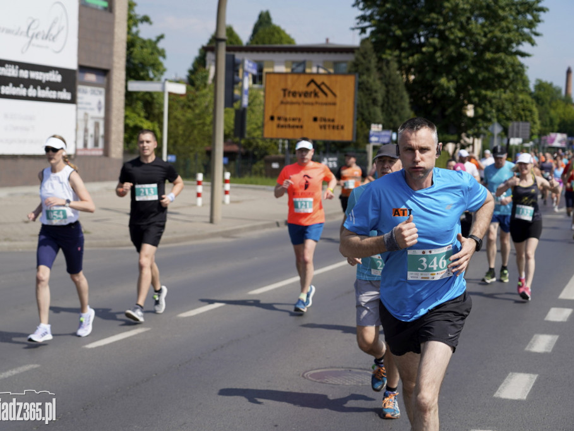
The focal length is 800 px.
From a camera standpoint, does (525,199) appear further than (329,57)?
No

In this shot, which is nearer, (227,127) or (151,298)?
(151,298)

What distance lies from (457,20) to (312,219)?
43.0 m

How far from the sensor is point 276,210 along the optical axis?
79.4 ft

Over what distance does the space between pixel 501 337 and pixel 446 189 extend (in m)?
4.23

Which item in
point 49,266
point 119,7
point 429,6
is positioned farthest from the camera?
point 429,6

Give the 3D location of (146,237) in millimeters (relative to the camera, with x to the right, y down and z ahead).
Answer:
(-1484, 236, 8366)

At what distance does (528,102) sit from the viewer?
72.6 m

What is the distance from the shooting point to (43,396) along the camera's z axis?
18.3ft

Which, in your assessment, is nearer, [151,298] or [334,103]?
[151,298]

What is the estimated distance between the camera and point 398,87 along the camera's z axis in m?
53.1

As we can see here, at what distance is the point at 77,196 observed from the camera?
7462mm

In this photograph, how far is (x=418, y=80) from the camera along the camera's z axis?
5307 cm

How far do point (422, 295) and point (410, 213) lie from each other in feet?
1.42

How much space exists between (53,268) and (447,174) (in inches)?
361

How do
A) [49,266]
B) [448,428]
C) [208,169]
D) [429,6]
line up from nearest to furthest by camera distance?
[448,428] → [49,266] → [208,169] → [429,6]

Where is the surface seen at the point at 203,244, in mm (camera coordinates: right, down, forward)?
(-1684, 576, 15935)

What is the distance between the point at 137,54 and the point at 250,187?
12914 millimetres

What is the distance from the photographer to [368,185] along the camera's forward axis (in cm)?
415

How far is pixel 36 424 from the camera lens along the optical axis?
504 cm

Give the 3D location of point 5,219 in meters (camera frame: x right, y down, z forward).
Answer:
(-6.27, 0.09, 17.65)

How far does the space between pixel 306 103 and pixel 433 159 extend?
31.5 meters

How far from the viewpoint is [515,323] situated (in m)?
8.59
